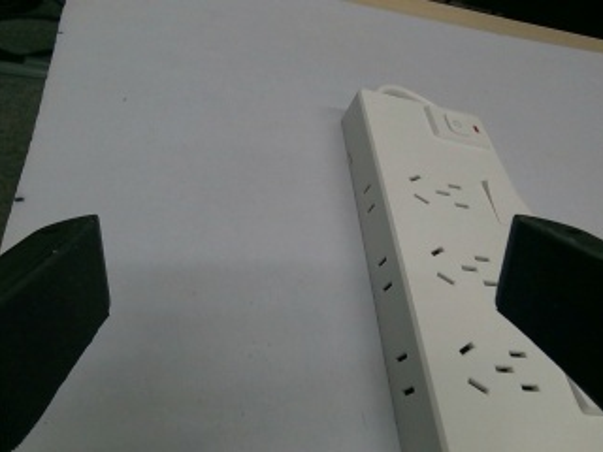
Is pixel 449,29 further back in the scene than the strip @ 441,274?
Yes
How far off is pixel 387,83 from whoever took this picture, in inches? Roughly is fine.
12
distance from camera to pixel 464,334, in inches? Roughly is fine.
6
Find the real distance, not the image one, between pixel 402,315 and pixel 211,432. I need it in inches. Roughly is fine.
3
